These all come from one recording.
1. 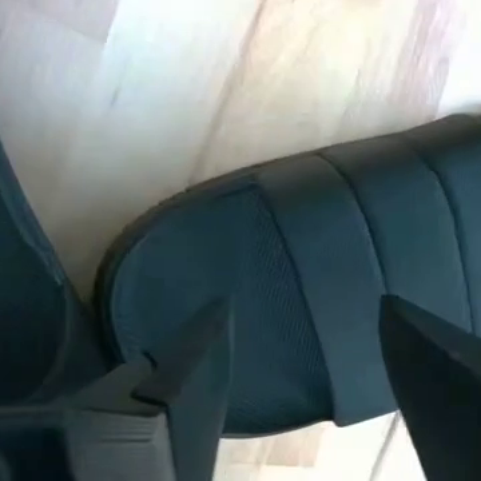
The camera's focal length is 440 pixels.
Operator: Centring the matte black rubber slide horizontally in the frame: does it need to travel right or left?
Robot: Left
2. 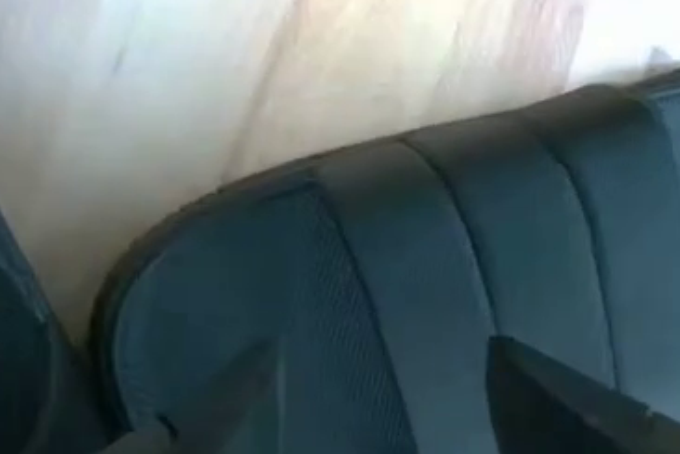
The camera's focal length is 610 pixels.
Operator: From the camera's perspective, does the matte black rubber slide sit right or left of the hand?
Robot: Right
